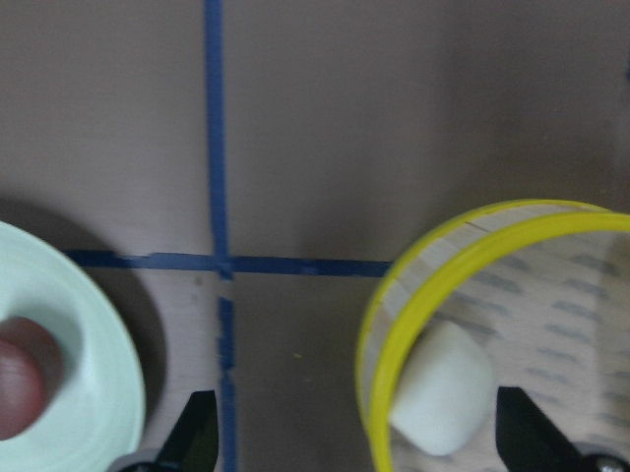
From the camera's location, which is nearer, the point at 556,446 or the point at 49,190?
the point at 556,446

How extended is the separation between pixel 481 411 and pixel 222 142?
0.684 feet

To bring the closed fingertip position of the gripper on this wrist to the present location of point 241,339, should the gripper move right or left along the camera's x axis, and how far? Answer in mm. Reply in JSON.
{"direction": "left", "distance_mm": 59}

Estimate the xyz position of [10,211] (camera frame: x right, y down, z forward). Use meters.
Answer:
(-0.174, -0.015, 0.258)

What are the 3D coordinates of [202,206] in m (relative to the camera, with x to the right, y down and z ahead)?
(-0.067, -0.018, 0.264)

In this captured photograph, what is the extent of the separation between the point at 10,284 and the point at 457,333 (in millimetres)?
249

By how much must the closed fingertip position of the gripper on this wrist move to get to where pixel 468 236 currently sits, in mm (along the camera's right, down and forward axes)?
(57, -58, 51)

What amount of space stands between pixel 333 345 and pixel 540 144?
0.173 metres

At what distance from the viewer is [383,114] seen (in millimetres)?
261

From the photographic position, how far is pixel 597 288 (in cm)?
25.6

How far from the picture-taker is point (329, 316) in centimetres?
27.7

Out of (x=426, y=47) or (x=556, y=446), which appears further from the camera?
(x=426, y=47)

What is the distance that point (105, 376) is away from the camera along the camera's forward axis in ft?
0.892

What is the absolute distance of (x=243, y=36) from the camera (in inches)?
9.82

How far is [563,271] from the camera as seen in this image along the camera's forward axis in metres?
0.254

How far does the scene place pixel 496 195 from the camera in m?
0.273

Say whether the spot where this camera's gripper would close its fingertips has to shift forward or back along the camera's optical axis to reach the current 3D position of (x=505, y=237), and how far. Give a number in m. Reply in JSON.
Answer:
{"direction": "forward", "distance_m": 0.029}

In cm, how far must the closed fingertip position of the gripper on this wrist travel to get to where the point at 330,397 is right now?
13.2

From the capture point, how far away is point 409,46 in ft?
0.838

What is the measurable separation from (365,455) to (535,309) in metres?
0.140

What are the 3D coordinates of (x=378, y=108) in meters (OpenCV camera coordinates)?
(0.035, -0.074, 0.260)

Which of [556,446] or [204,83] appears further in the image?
[204,83]

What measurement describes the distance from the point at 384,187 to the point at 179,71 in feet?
0.432

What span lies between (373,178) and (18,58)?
8.06 inches

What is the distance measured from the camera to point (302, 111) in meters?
0.258
